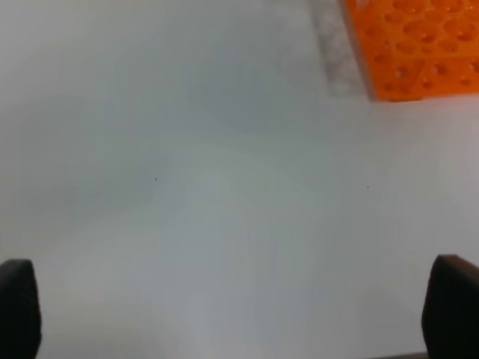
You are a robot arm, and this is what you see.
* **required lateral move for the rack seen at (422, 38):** Right
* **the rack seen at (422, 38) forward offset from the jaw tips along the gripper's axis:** 0.38 metres
